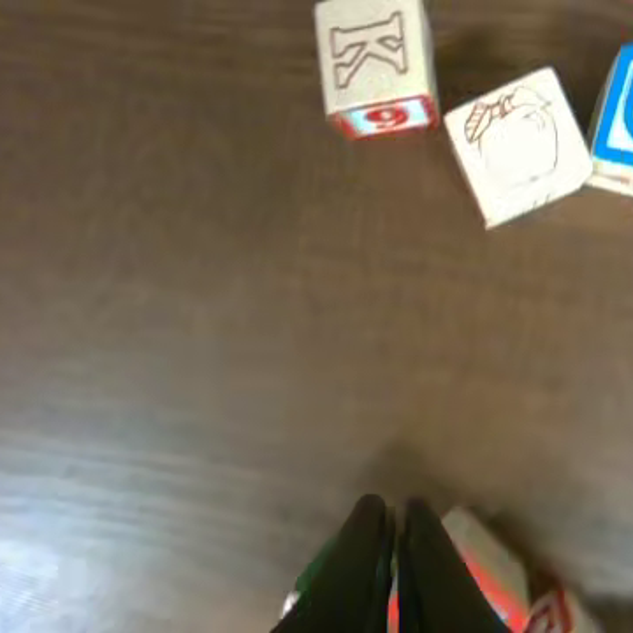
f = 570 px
the pale block at (x=514, y=132)_width ... 3.1 cm
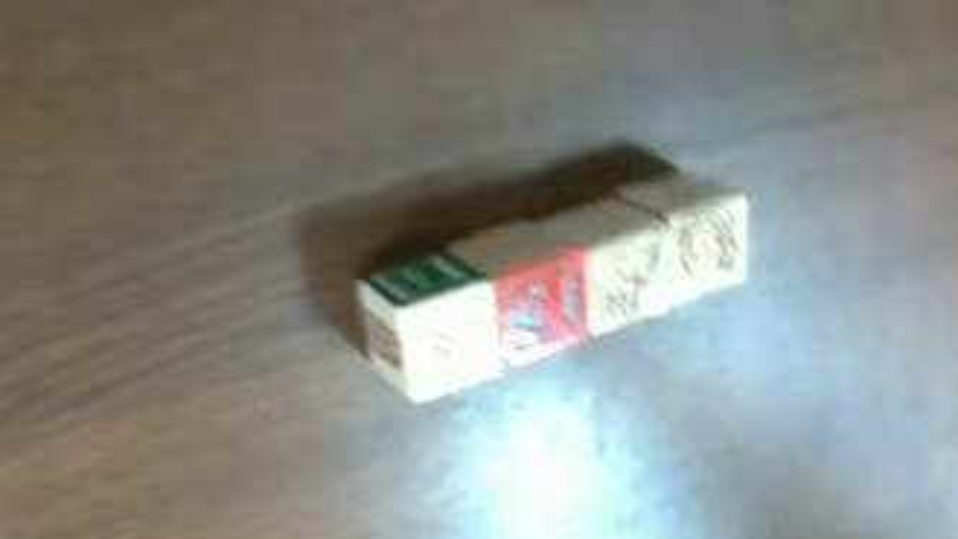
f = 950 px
the block at (x=423, y=301)_width ... 3.9 cm
